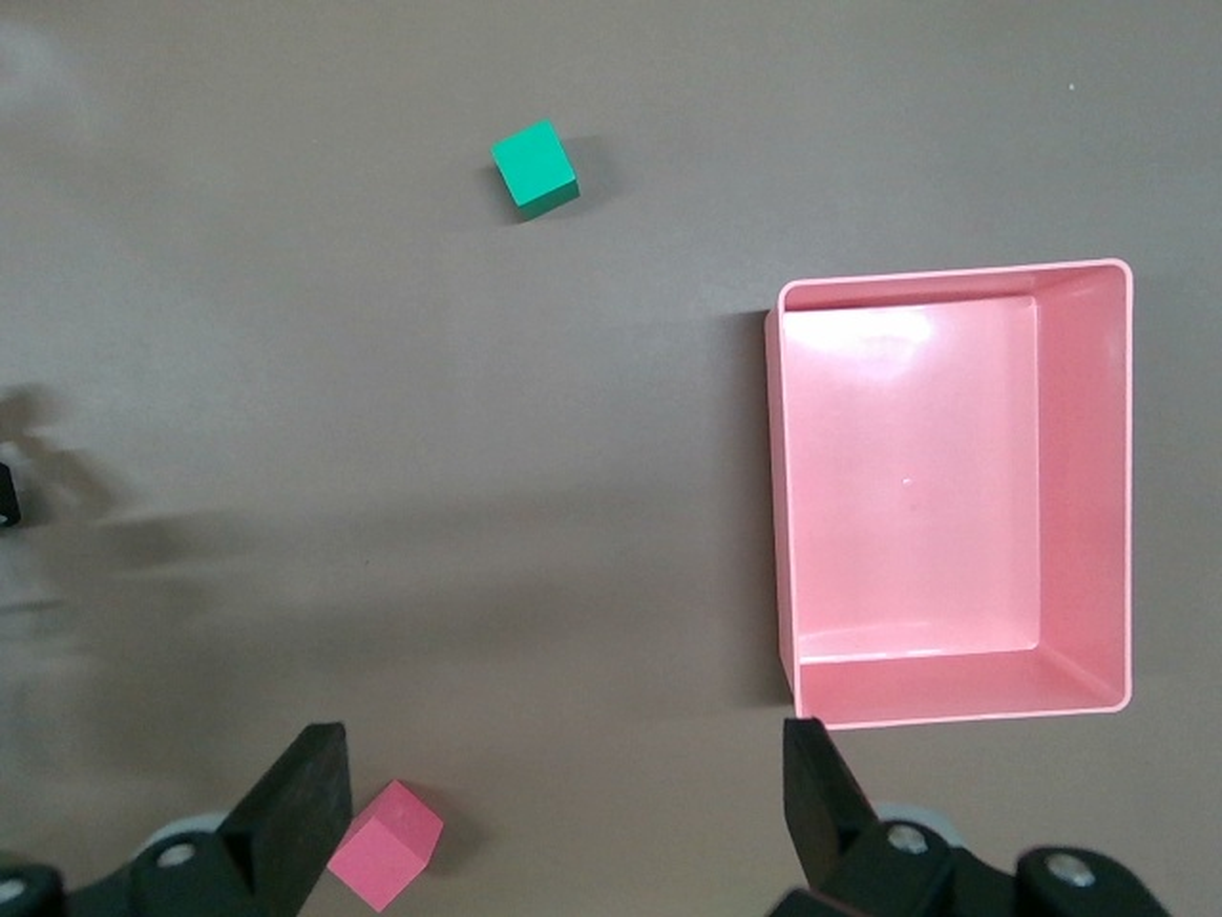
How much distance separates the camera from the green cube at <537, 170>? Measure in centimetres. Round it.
55 cm

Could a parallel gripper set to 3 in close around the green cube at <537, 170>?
yep

